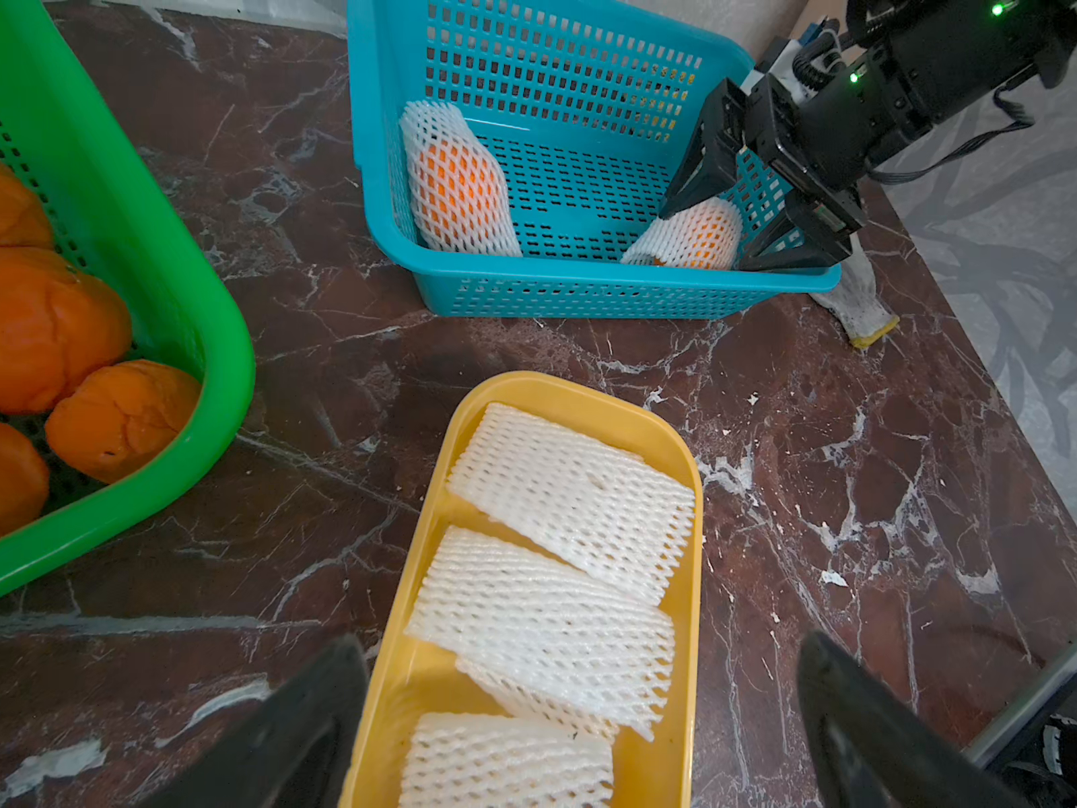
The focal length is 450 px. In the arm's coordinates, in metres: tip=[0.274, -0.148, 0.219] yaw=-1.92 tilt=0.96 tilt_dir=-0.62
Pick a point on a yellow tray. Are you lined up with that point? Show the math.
Yellow tray: pixel (417, 683)
Where the gripper would land if lowered vertically: (470, 643)
Offset right in the picture: about -0.019 m
Offset up in the picture: about -0.019 m
Picture right, in the arm's axes = (cos(yaw), sin(yaw)) = (cos(-1.92), sin(-1.92)) = (-0.342, -0.940)
Picture up, in the arm's axes = (-sin(yaw), cos(yaw)) = (0.940, -0.342)
Move = offset right * picture right + offset up * picture up = -0.019 * (-0.342, -0.940) + (-0.019) * (0.940, -0.342) = (-0.011, 0.024) m
Target = tip + move = (0.274, -0.148) + (-0.011, 0.024) = (0.263, -0.124) m
Distance to move = sqrt((-0.011)^2 + 0.024^2) = 0.026 m
Lined up (within 0.02 m)? 0.026 >= 0.02, so no
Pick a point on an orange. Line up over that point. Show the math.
Orange: pixel (125, 413)
Where the gripper would land if lowered vertically: (470, 643)
Offset right in the picture: about -0.161 m
Offset up in the picture: about 0.087 m
Picture right, in the arm's axes = (cos(yaw), sin(yaw)) = (cos(-1.92), sin(-1.92)) = (-0.342, -0.940)
Picture up, in the arm's axes = (-sin(yaw), cos(yaw)) = (0.940, -0.342)
Move = offset right * picture right + offset up * picture up = -0.161 * (-0.342, -0.940) + 0.087 * (0.940, -0.342) = (0.137, 0.122) m
Target = tip + move = (0.274, -0.148) + (0.137, 0.122) = (0.411, -0.026) m
Distance to move = sqrt(0.137^2 + 0.122^2) = 0.183 m
Lined up already (within 0.02 m)? 0.183 >= 0.02, so no
